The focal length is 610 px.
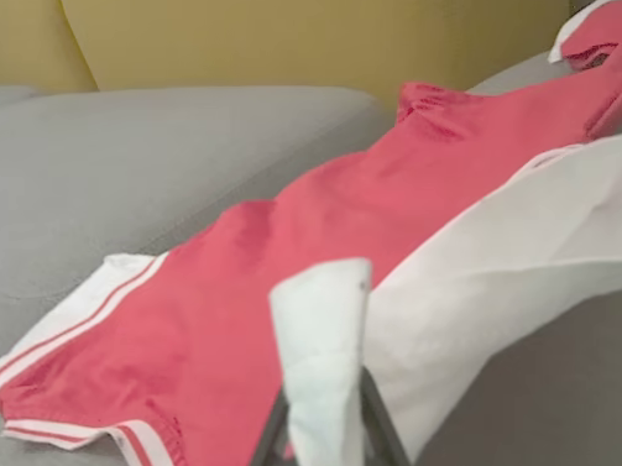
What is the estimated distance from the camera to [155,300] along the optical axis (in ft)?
1.087

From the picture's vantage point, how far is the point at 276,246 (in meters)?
0.342

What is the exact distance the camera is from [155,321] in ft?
1.033

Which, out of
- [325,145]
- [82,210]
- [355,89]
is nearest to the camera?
[82,210]

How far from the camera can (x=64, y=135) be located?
0.903 m

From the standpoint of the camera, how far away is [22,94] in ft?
5.714

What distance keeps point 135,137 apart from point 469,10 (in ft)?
1.460

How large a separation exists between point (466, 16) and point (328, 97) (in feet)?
0.644

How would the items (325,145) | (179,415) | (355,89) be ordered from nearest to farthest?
(179,415)
(325,145)
(355,89)

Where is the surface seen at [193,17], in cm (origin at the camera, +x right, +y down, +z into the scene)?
(-20.9, -38.0, 115.5)

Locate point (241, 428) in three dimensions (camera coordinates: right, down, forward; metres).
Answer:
(-0.027, 0.076, 0.228)

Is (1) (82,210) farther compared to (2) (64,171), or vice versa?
(2) (64,171)

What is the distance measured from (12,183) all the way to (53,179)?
7.1 cm

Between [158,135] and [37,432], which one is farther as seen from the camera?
[158,135]

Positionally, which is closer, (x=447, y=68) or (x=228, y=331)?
(x=228, y=331)

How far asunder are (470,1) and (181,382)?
675 millimetres

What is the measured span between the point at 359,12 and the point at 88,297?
627 mm

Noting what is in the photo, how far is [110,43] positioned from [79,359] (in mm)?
1265

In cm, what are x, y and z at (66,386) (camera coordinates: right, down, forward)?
(-12.3, 7.7, 29.8)

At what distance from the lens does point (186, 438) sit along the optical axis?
0.237 m

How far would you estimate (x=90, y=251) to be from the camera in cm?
57.5

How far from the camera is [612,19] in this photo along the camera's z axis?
0.522 metres

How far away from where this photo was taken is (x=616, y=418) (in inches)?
8.02
